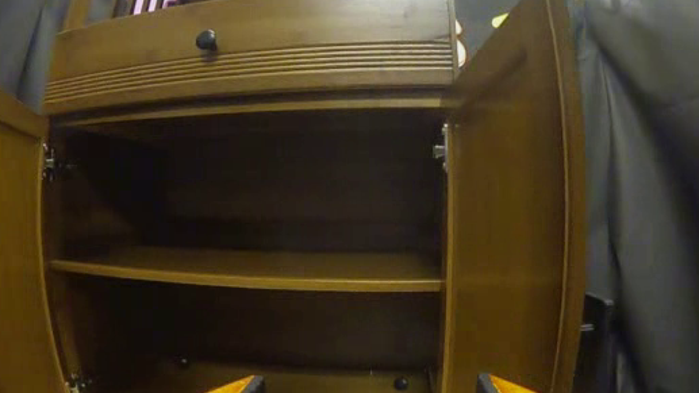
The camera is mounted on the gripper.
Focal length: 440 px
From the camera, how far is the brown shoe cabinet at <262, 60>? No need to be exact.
Approximately 0.48 m.

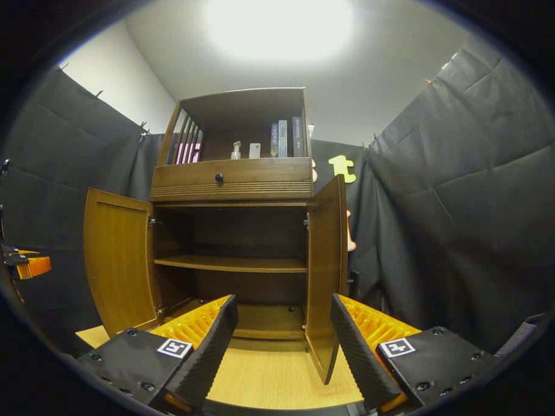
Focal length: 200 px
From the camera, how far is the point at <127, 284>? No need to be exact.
Approximately 0.43 m.

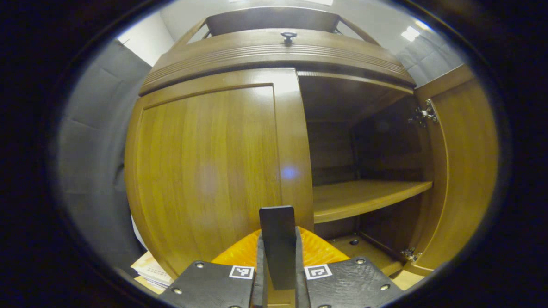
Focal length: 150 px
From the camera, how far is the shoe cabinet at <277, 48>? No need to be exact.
Approximately 0.19 m.

